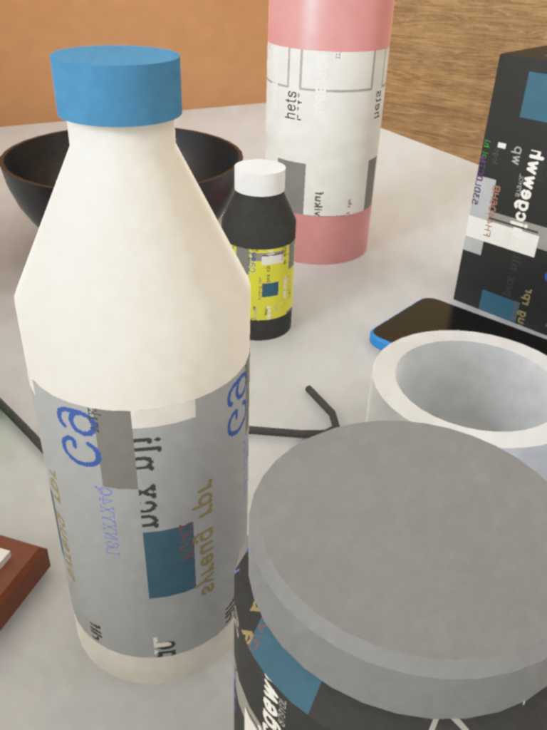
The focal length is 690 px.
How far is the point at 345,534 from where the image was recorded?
0.429 feet

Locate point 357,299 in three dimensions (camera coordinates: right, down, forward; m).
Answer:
(0.061, -0.047, 0.496)

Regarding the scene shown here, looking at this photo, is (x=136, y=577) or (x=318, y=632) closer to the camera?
(x=318, y=632)

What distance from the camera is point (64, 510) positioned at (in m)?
0.21

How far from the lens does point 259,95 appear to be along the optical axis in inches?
40.54

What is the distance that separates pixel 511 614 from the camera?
116 mm

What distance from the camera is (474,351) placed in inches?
14.04

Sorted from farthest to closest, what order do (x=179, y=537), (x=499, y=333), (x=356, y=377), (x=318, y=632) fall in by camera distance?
(x=499, y=333), (x=356, y=377), (x=179, y=537), (x=318, y=632)

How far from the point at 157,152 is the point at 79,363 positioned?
55 millimetres

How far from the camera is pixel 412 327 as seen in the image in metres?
0.45

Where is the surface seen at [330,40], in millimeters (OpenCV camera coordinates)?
(38, -216, 459)

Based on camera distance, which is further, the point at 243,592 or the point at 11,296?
the point at 11,296

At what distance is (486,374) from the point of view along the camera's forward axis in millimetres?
361

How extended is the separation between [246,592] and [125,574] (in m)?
0.08

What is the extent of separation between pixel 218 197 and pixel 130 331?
0.36 metres

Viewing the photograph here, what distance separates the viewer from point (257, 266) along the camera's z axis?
41.5cm

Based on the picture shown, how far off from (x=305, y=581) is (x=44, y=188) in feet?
1.34
